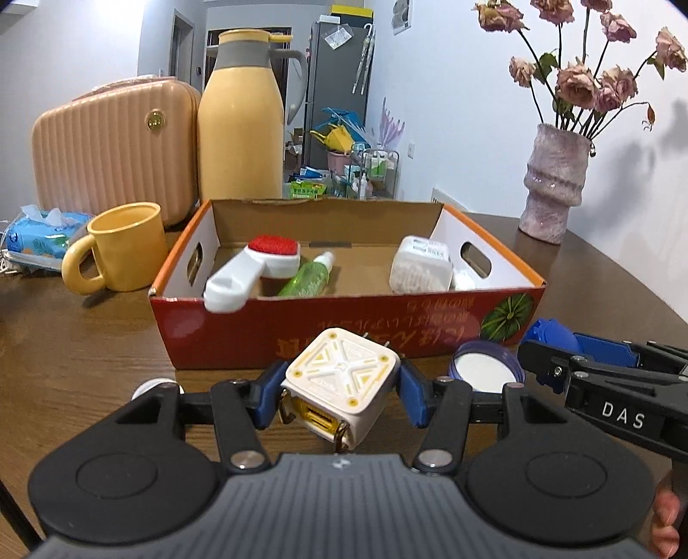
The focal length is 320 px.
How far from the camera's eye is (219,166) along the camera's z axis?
0.422 m

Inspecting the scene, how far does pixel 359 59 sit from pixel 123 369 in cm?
309.2

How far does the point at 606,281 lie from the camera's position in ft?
1.486

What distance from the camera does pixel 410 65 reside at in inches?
65.57

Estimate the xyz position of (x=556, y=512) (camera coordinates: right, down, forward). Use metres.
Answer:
(0.038, 0.040, 0.037)

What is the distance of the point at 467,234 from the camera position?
1.252 ft

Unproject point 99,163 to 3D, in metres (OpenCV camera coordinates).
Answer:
(-0.368, -0.187, 0.358)

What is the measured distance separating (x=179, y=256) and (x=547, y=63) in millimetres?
591

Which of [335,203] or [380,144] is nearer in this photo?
[335,203]

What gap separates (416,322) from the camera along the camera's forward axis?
23.8cm

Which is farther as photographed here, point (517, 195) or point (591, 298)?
point (517, 195)

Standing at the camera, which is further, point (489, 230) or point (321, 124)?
point (321, 124)

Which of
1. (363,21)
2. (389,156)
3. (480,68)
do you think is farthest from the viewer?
(363,21)

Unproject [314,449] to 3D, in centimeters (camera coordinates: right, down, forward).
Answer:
(-1.8, 10.4, 18.6)

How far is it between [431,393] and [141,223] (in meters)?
0.324

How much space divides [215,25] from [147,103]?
4579 mm

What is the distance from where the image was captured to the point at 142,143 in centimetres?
36.5

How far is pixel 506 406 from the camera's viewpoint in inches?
3.25

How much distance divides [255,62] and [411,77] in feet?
5.658

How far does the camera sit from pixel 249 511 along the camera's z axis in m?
0.043

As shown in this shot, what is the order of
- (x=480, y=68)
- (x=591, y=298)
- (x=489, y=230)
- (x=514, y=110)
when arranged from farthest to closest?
(x=480, y=68) > (x=514, y=110) > (x=489, y=230) > (x=591, y=298)

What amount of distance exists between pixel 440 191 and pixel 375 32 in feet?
6.598

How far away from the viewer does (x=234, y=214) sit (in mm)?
391
